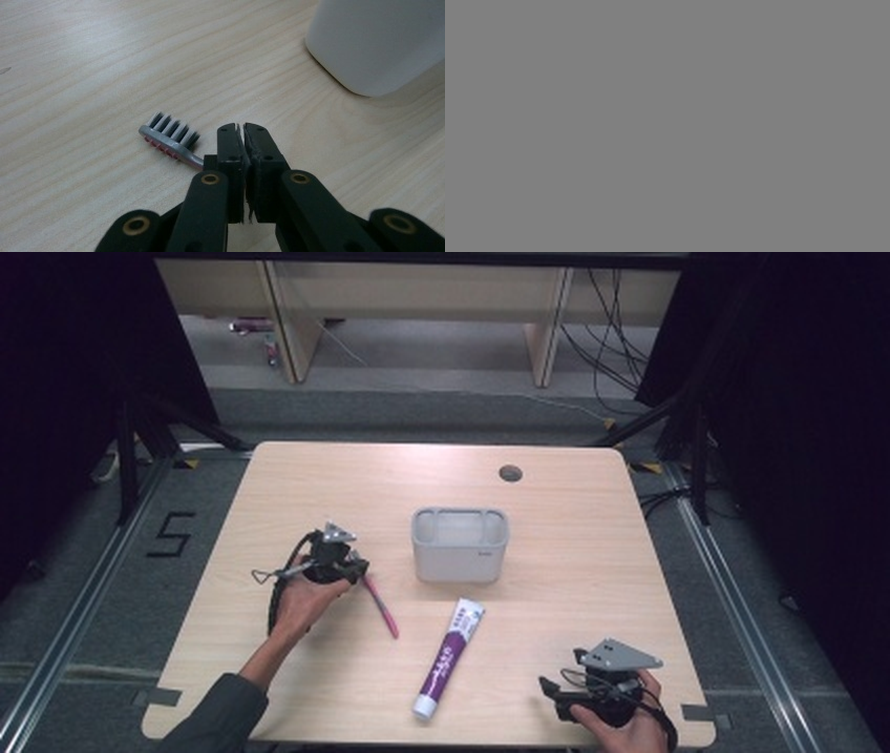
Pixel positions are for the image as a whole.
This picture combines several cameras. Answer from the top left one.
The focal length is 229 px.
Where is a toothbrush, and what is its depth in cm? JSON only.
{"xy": [170, 140], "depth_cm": 11.7}
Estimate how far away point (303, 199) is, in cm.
6.1
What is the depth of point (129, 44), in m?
0.157
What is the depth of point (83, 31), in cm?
16.1
